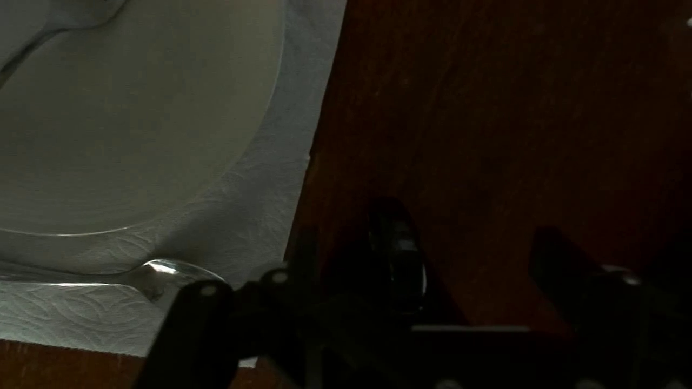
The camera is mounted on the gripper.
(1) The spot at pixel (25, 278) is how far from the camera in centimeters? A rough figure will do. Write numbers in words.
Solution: twenty-three centimetres
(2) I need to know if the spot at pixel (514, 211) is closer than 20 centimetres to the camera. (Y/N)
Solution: N
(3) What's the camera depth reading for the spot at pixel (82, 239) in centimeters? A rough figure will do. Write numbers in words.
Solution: twenty-three centimetres
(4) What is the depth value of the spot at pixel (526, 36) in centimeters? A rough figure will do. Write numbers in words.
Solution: twenty-three centimetres
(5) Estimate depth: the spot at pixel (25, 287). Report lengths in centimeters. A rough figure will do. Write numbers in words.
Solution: twenty-four centimetres
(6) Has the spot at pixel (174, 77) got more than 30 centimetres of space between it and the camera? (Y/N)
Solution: N
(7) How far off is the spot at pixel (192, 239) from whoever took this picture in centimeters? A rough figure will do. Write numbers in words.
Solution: twenty-four centimetres
